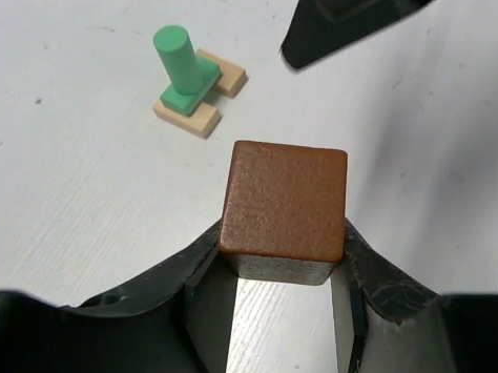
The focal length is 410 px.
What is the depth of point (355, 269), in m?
0.093
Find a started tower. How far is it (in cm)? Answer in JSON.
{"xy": [187, 81], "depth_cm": 37.4}
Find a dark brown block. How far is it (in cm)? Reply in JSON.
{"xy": [287, 199], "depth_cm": 10.0}
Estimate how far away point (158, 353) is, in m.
0.063
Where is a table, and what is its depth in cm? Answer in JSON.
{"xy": [66, 175], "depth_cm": 38.9}
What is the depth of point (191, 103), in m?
0.390
